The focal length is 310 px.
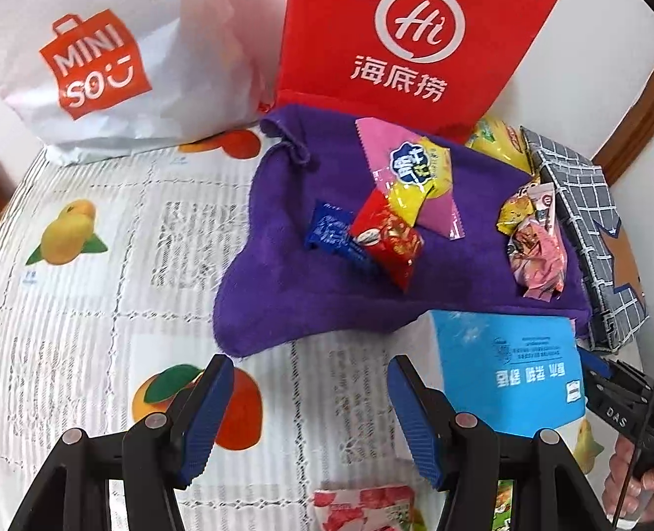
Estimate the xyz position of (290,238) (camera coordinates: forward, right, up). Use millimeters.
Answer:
(192, -23, 17)

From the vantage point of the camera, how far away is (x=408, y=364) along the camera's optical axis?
0.334 feet

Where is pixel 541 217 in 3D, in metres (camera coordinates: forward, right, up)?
(0.266, 0.231, 0.054)

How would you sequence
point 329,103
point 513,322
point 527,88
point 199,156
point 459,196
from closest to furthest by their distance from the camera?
point 513,322 → point 199,156 → point 329,103 → point 459,196 → point 527,88

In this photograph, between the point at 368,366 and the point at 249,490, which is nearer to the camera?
the point at 249,490

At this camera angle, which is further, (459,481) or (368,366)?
(368,366)

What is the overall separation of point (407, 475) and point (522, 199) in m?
0.30

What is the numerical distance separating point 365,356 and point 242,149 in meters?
0.22

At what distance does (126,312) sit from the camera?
6.72 inches

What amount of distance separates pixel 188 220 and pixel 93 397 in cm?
14.9

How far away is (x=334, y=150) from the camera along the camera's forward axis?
0.29 m

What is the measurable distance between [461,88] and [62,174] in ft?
1.36

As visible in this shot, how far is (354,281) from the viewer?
0.21 meters

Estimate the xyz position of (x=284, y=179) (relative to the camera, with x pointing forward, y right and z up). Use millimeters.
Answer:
(212, -30, 62)

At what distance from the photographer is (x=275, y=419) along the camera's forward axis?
164 mm

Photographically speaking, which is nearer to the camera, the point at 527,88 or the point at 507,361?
the point at 507,361

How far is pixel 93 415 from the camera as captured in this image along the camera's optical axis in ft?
0.43

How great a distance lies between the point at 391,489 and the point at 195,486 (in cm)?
11.7

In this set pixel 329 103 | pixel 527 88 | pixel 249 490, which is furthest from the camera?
pixel 527 88

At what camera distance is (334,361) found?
0.19 metres

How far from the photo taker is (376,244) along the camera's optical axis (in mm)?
206

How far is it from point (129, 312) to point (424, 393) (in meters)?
0.18

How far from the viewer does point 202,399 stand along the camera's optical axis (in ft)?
0.26
